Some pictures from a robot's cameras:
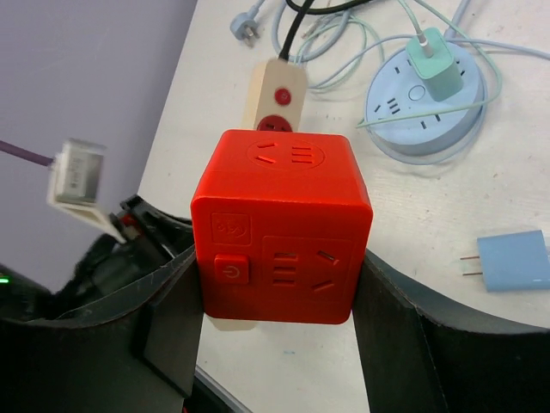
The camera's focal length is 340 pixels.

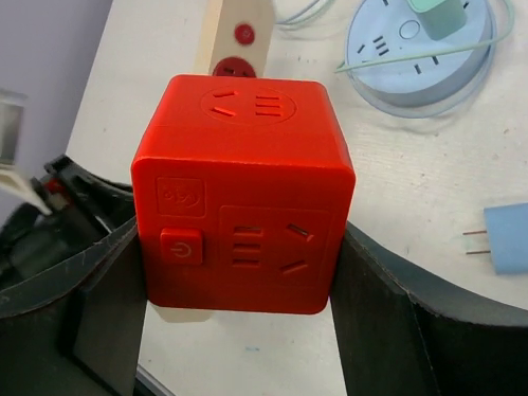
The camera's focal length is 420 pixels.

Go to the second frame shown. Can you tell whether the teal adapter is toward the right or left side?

right

